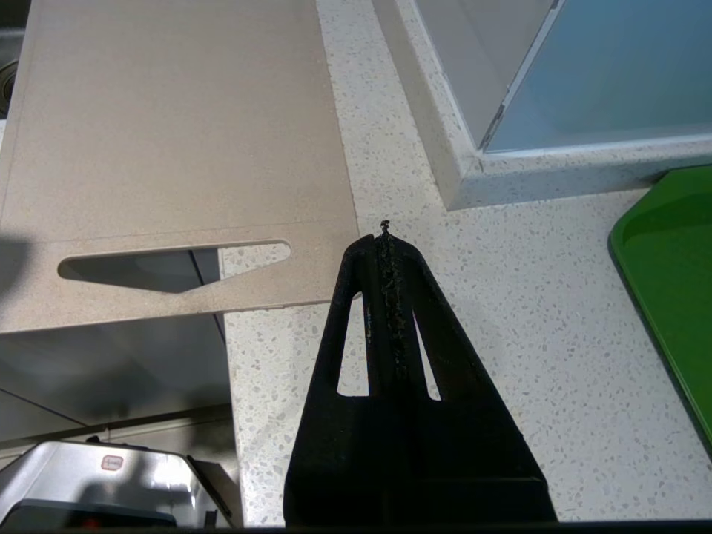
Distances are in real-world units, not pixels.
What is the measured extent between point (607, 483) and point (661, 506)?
0.106ft

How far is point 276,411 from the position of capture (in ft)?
0.93

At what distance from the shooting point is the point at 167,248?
12.61 inches

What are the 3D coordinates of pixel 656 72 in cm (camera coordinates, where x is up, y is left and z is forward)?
(12.1, -18.6, 30.0)

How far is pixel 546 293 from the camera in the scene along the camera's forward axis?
345 mm

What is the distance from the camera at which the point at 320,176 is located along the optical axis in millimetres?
362

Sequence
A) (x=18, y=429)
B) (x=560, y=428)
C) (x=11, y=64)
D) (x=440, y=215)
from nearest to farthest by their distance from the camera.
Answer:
1. (x=560, y=428)
2. (x=440, y=215)
3. (x=11, y=64)
4. (x=18, y=429)

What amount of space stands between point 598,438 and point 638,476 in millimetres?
30

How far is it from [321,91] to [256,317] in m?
0.21

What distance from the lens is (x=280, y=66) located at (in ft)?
1.33

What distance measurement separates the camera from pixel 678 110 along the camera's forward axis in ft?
1.12

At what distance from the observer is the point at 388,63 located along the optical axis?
428 millimetres

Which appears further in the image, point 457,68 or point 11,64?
point 11,64

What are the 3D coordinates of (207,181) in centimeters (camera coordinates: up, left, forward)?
(6.3, 11.1, 34.7)

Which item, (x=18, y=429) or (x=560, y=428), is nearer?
(x=560, y=428)

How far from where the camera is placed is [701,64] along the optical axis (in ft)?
0.99

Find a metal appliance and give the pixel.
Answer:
[81, 481]

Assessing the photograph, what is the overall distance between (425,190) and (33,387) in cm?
65.7
